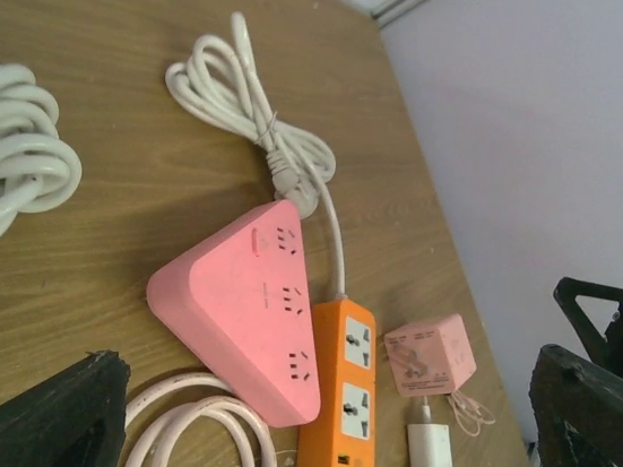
(1) If the white plug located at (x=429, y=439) stays put and the orange power strip is nudged so they touch, which way is the orange power strip nudged, right or left, as the camera sees it?
Solution: right
(2) If someone looks at this photo as it is, which side, left or right, should they search for the white plug?
Solution: right
